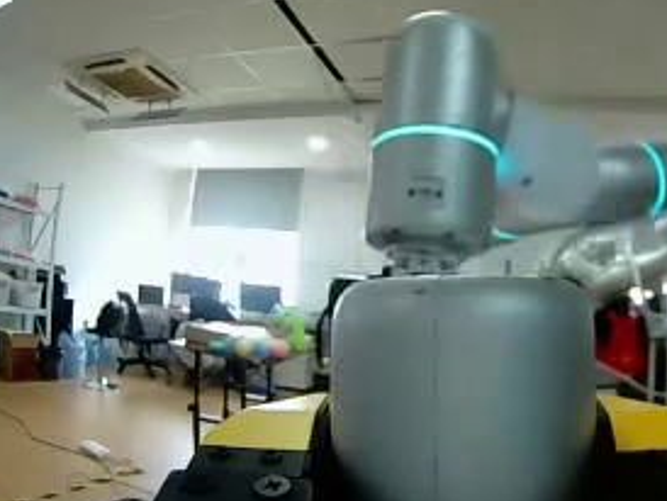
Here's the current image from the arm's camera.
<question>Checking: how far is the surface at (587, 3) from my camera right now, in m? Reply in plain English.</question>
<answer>The depth of the surface at (587, 3) is 2.345m.</answer>
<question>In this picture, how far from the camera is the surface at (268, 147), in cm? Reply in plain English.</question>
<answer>The distance between the lens and the surface at (268, 147) is 515.4cm.</answer>
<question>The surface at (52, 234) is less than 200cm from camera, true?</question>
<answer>No</answer>
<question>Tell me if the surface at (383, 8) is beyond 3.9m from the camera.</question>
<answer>No</answer>
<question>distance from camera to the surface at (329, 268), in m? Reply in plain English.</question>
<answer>Looking through the camera, the surface at (329, 268) is about 5.102m away.</answer>
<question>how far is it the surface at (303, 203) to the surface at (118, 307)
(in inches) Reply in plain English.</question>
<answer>Measured in 3D, the distance from the surface at (303, 203) to the surface at (118, 307) is 84.8in.</answer>
